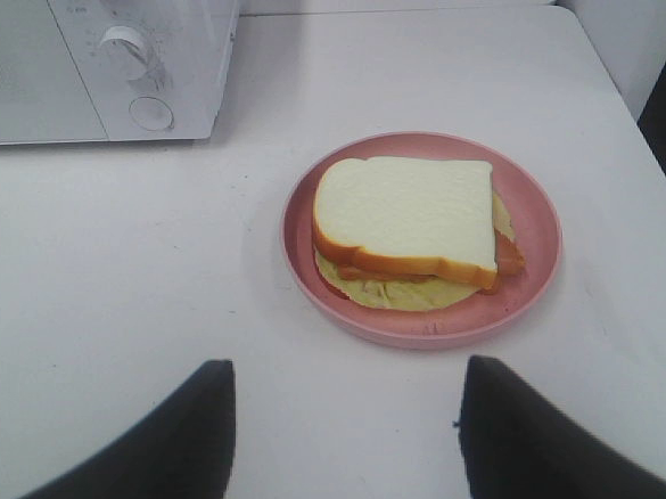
Input: If the round button at (150, 113) tows the sandwich behind it, which way is the pair heading in the image, right or left?
Output: left
Input: Pulling the round button at (150, 113) toward the side edge of the photo it's farthest from: left or right?
Output: right
Input: If the gripper moved left, as seen from its wrist camera, would that carry it toward the sandwich?
Output: no
Input: To slide the plate at (479, 316) toward the centre of the photo, which side of it should you push on, left or right?
Output: right
